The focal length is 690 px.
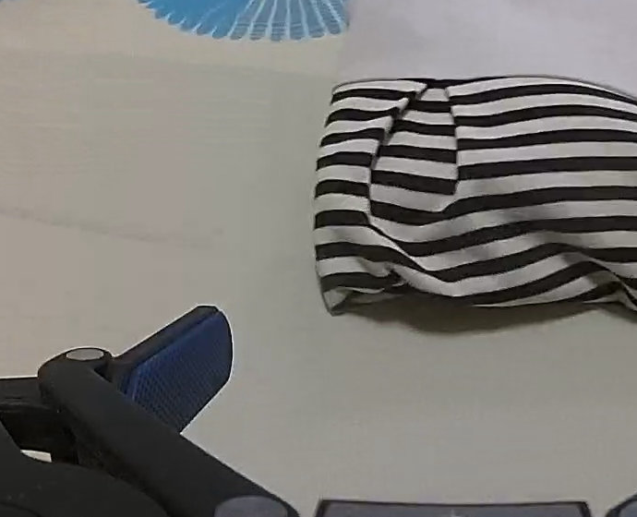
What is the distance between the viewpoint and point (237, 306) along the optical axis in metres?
0.349

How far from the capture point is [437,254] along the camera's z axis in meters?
0.324

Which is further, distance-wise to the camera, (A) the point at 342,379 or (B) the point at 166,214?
(B) the point at 166,214

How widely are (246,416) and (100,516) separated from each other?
25.2cm

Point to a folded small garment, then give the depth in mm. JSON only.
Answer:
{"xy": [553, 199], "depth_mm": 315}

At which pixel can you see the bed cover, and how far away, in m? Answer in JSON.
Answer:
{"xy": [18, 135], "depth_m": 0.423}

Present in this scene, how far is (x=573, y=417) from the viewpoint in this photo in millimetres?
305

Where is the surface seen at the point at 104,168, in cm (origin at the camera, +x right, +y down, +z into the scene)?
(-13.3, -5.1, 40.8)

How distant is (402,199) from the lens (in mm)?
328

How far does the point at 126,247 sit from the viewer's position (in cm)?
37.2

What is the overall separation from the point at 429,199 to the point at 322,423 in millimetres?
117

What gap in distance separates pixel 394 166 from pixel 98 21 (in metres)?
0.306

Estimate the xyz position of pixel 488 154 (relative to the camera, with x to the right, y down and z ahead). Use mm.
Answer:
(81, -49, 320)

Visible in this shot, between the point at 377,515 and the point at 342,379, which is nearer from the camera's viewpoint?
the point at 377,515

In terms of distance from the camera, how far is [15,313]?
0.345 meters

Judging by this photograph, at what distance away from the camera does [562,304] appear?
343 millimetres

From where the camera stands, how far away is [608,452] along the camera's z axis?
0.293 meters

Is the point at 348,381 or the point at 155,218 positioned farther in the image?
the point at 155,218

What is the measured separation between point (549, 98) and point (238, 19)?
26.9 cm
